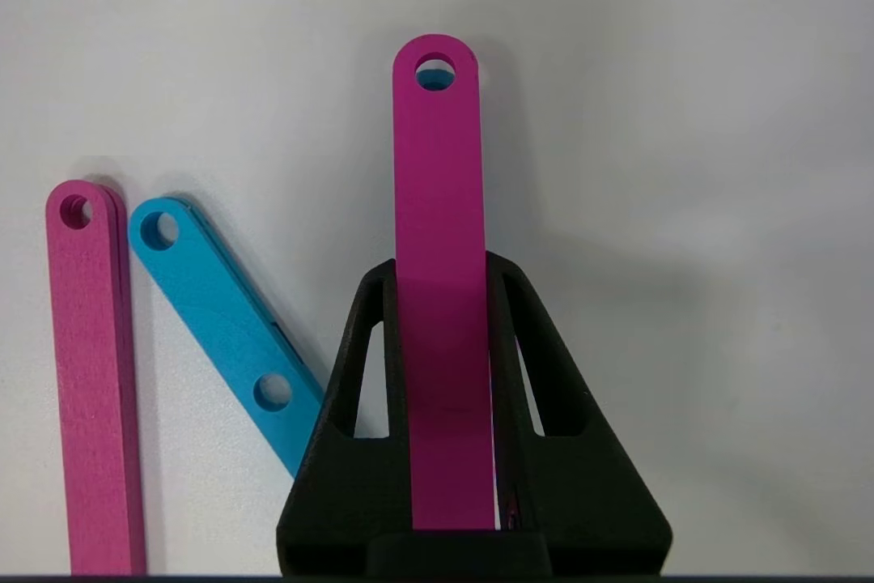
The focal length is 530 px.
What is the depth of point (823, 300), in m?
0.128
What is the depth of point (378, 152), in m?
0.136
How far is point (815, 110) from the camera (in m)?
0.126
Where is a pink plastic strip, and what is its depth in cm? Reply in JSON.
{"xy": [439, 205], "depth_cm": 12.0}
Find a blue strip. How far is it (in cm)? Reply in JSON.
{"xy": [191, 265], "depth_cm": 13.5}
